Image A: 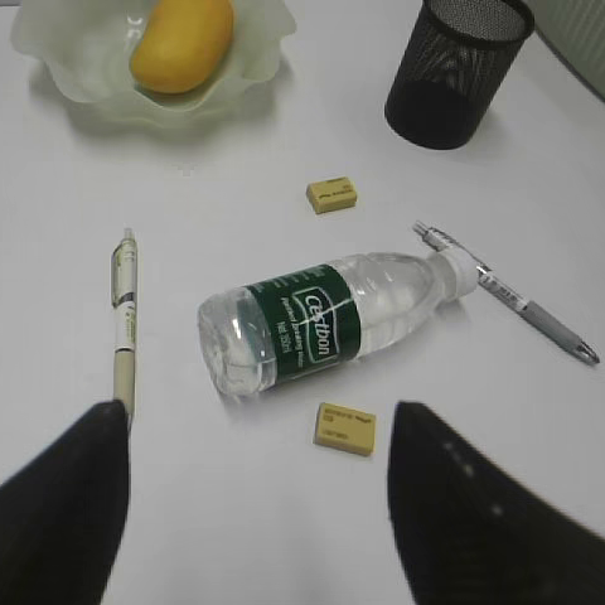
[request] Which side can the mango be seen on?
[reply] Left
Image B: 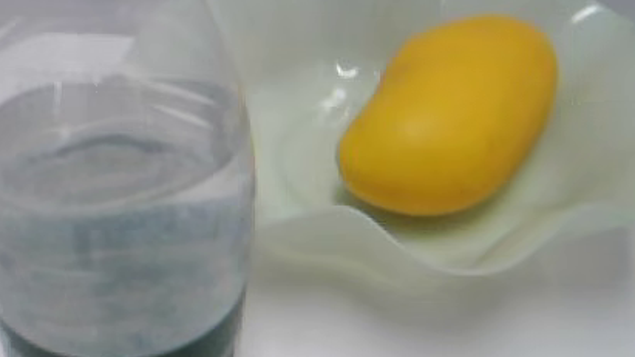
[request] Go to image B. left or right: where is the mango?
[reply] Right
